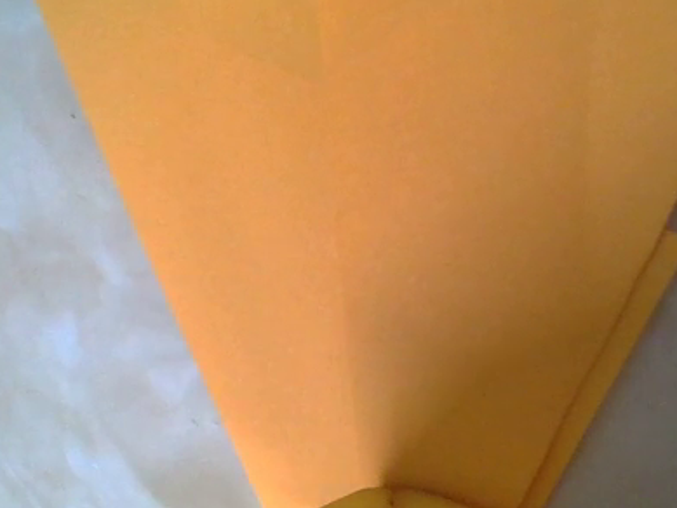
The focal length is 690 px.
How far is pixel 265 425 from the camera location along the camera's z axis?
10.1cm

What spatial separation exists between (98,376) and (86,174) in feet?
0.119

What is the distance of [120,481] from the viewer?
12.8 cm

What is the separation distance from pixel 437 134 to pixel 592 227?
0.019 m

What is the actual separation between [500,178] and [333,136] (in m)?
0.021

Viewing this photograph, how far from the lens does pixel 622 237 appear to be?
0.064 m

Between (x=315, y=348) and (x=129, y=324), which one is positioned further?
(x=129, y=324)

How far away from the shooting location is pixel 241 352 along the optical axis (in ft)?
0.326

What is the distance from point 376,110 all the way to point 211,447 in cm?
6.4

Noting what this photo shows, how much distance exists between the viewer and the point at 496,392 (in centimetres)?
7.6

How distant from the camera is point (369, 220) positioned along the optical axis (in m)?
0.080

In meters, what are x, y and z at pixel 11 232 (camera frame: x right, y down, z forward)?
(-0.058, -0.004, 0.125)

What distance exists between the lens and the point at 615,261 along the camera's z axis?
0.065 metres

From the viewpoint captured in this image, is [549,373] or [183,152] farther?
[183,152]

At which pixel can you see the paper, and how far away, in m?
(422, 155), 0.074 m

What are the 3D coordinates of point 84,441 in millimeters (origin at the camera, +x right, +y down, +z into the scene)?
(-48, 35, 131)

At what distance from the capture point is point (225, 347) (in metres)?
0.101

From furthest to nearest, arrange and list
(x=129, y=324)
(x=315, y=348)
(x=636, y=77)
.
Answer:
(x=129, y=324) > (x=315, y=348) > (x=636, y=77)
